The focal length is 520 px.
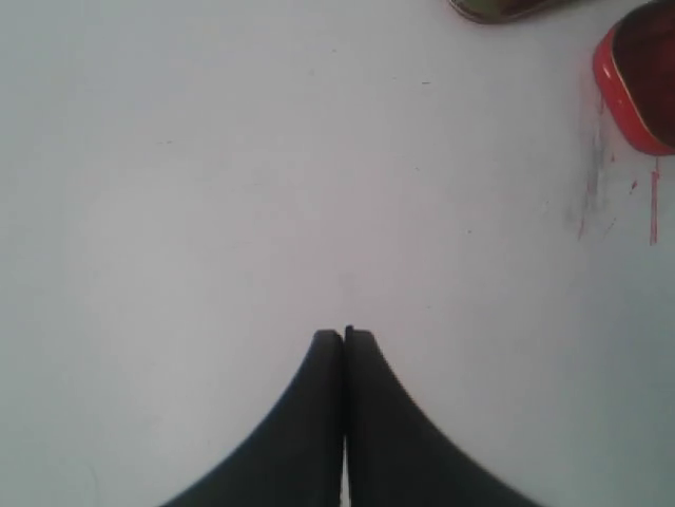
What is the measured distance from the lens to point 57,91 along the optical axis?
29.2cm

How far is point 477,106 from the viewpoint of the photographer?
292mm

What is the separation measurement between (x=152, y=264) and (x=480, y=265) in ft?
0.584

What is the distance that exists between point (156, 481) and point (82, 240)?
133mm

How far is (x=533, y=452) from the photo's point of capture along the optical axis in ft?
0.899

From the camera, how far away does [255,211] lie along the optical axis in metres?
0.285

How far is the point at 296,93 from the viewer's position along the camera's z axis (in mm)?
292

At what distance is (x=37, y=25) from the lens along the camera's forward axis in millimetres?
296

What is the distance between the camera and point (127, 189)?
0.286m

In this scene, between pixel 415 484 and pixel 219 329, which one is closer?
pixel 415 484

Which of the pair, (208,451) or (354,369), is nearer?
(354,369)

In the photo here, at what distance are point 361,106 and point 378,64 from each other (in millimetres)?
26

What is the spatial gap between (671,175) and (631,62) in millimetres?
66

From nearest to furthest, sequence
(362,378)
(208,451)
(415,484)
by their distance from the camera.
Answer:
1. (415,484)
2. (362,378)
3. (208,451)

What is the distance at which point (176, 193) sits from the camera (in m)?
0.286

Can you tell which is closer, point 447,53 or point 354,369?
point 354,369

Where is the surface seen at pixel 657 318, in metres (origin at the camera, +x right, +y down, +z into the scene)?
(0.172, 0.047, 0.281)

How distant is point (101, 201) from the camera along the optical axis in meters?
0.285

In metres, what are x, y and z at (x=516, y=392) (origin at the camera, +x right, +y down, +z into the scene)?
(0.095, 0.086, 0.277)

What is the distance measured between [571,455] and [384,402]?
239mm

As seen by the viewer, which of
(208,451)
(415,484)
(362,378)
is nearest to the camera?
(415,484)

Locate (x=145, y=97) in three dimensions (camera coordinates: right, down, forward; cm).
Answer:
(-10.6, -7.4, 29.2)

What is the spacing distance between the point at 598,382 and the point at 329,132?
19.7 centimetres
